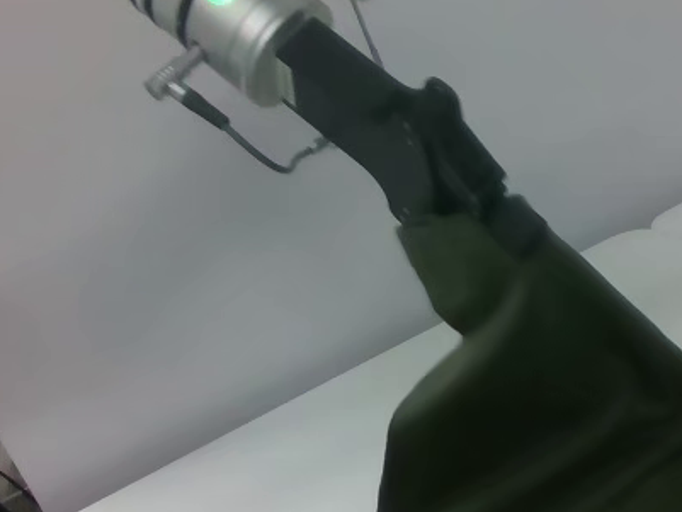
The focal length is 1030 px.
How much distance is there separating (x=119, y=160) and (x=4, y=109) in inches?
3.52

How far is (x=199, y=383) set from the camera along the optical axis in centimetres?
87.9

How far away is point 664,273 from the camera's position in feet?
2.552

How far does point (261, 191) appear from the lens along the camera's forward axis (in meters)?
0.852

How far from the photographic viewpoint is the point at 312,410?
2.716 feet

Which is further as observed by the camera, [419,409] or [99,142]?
[99,142]

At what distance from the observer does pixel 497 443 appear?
0.538 meters

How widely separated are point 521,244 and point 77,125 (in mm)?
412

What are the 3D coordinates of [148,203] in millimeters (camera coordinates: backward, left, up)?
(-833, 152, 42)

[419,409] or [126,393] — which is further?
[126,393]

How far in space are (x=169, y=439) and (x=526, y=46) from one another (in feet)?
1.473

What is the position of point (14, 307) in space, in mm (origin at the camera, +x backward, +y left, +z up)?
(-827, 255, -41)

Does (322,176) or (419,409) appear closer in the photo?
(419,409)

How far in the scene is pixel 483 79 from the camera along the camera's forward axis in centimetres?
86.8

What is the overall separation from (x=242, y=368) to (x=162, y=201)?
0.159 metres

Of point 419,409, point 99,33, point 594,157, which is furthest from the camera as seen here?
point 594,157

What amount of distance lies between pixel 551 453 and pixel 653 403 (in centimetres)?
6.1

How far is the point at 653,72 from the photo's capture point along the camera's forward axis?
35.38 inches

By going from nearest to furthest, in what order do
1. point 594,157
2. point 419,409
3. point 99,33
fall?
point 419,409
point 99,33
point 594,157

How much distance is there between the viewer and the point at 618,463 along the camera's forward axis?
1.730 feet

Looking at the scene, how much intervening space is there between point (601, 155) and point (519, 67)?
11.3 cm

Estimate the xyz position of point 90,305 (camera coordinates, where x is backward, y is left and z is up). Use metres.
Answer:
(-0.841, 0.200, -0.040)

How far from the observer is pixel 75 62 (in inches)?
31.12
